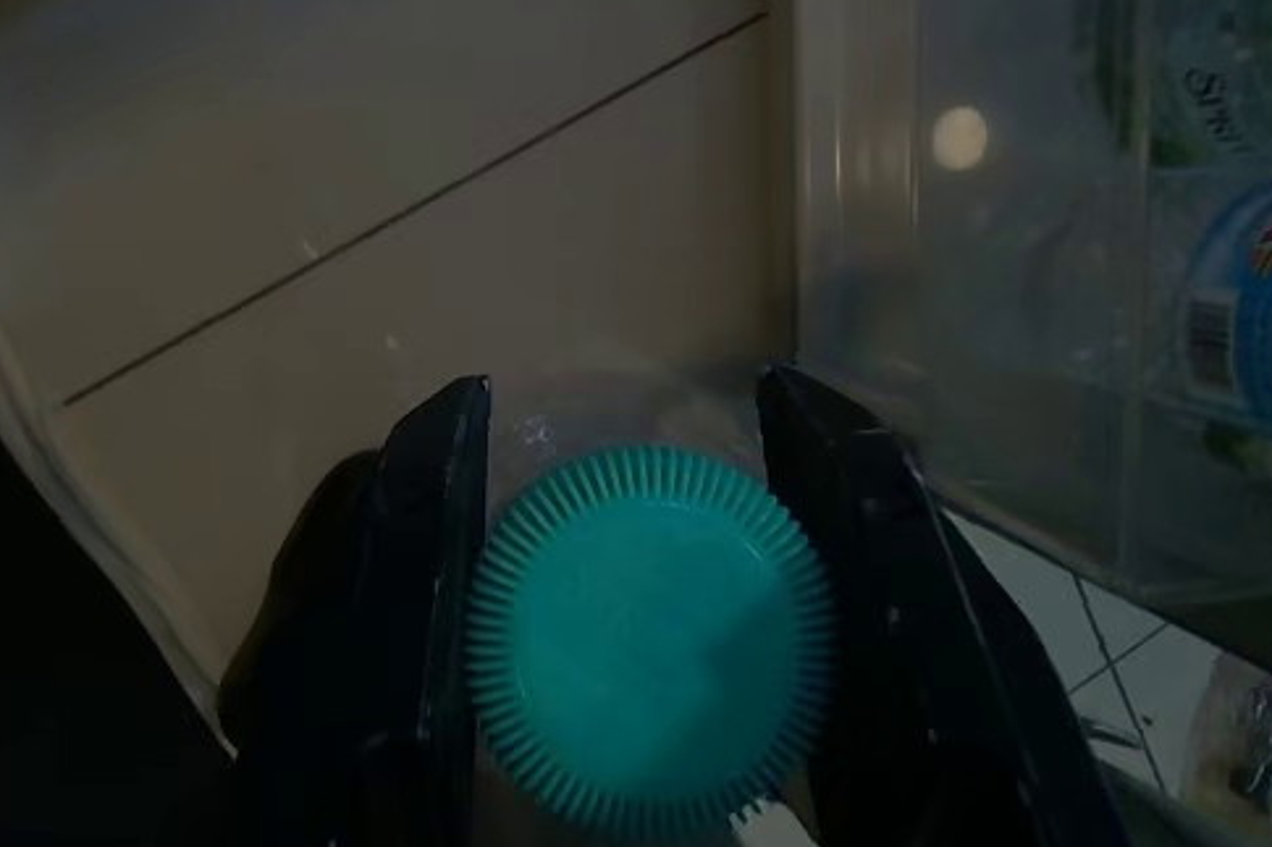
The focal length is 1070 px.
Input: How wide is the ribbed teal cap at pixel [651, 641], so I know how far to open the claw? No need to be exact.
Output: Approximately 3 cm.
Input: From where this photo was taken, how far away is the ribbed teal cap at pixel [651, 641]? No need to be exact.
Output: The depth is 8 cm.
